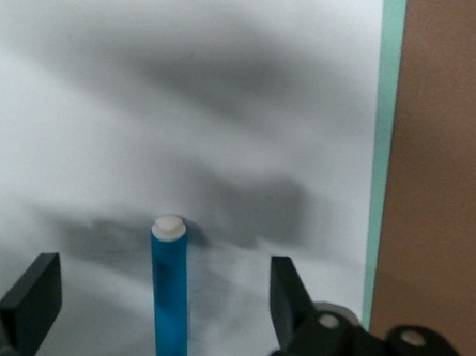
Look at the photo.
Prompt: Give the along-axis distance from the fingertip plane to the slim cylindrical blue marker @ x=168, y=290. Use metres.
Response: 0.018 m

